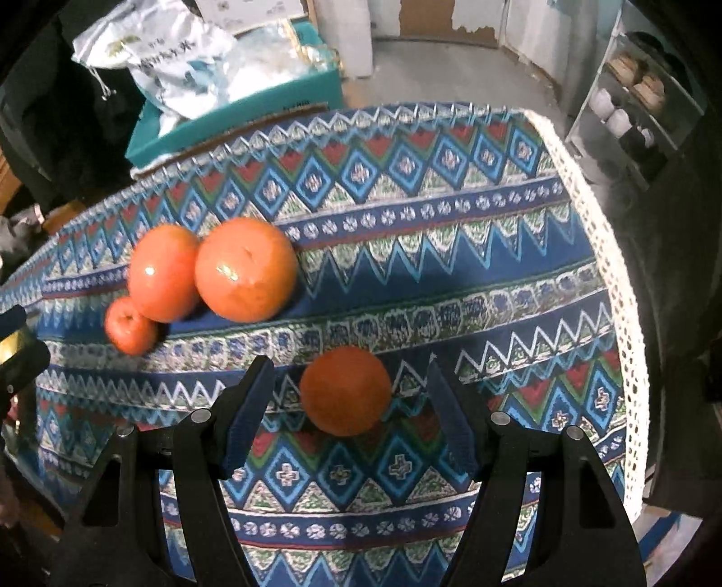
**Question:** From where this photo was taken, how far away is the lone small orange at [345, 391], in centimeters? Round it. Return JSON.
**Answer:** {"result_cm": 13}

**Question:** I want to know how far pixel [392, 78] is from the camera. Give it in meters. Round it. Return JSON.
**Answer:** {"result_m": 0.83}

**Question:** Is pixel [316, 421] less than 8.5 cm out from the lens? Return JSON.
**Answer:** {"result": false}

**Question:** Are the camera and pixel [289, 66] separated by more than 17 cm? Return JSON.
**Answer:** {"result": true}

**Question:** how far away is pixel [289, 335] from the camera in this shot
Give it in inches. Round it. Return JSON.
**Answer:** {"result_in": 7}

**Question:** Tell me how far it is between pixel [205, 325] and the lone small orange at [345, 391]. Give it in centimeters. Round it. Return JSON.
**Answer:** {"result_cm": 12}

